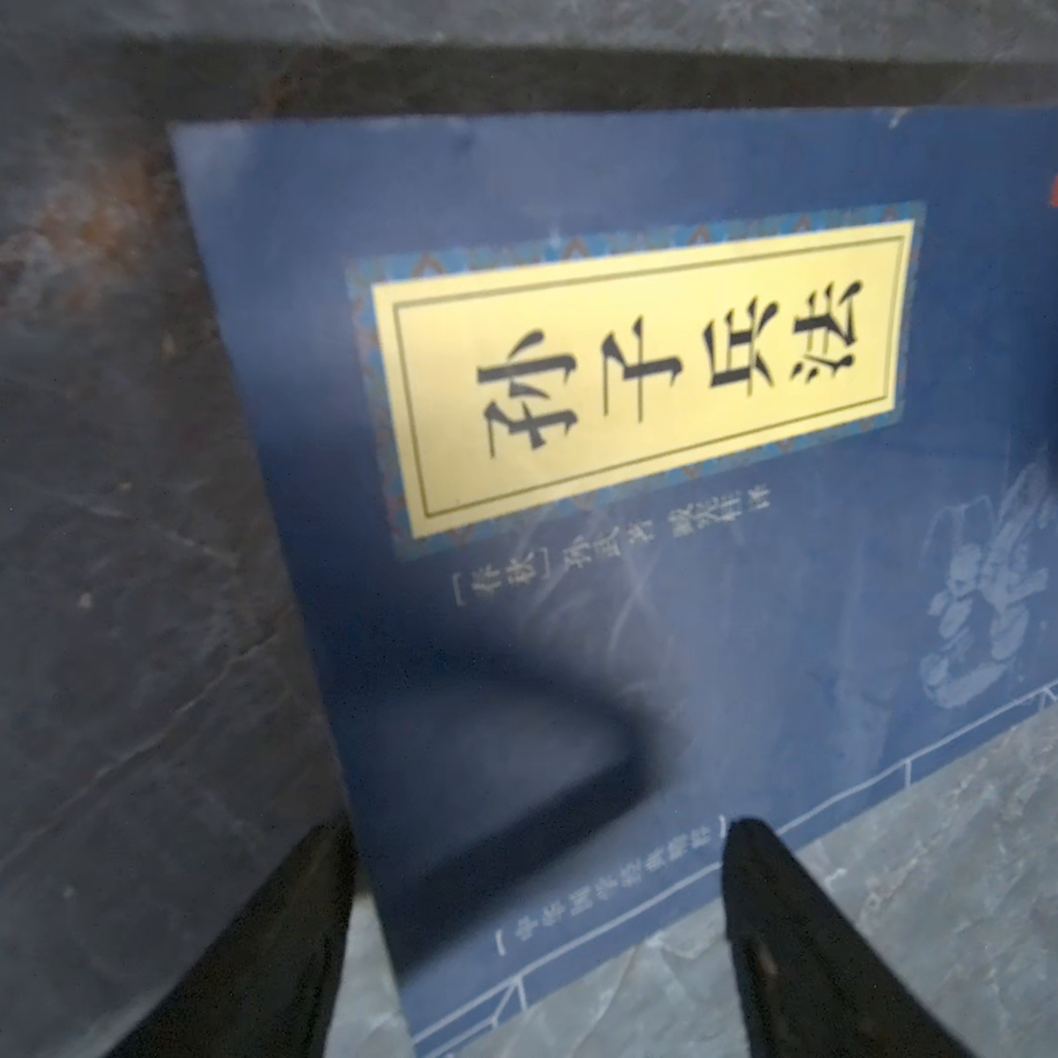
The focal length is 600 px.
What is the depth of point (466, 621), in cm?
8.4
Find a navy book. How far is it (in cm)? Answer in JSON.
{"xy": [685, 391], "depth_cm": 8.9}
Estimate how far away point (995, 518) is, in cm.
12.8
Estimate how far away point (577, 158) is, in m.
0.07
